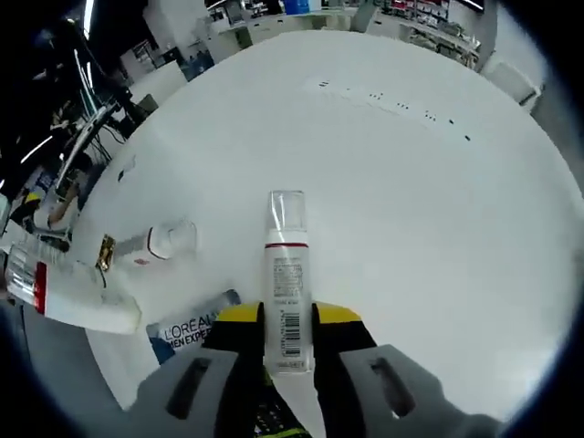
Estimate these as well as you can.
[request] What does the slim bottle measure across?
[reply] About 2.7 centimeters
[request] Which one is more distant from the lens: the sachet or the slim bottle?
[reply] The sachet
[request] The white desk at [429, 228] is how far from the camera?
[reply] About 12.4 centimeters
